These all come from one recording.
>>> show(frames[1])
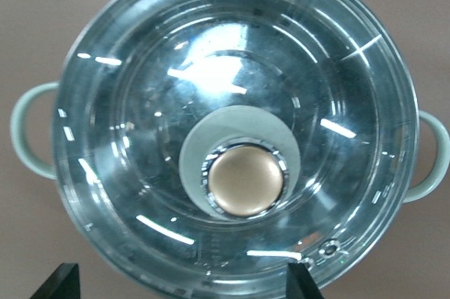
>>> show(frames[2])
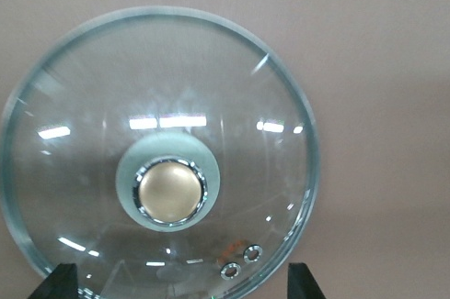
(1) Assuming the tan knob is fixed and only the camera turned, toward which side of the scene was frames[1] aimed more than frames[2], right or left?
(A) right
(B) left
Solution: B
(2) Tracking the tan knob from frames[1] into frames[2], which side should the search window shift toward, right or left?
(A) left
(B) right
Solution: A
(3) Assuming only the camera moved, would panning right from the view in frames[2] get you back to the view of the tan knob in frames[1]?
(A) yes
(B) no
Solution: B
